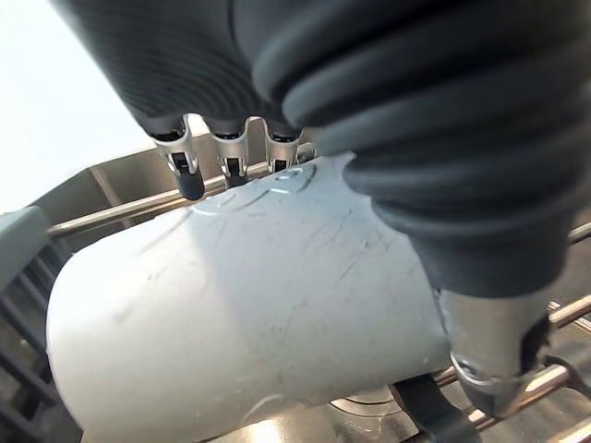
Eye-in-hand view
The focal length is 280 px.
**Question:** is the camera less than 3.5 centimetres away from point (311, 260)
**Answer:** No

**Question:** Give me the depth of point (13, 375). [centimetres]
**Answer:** About 12.7 centimetres

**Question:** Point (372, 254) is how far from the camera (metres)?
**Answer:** About 0.069 metres

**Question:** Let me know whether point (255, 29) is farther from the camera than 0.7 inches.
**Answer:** Yes

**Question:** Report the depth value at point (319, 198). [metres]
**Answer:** About 0.075 metres

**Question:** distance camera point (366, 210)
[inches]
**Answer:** About 2.9 inches

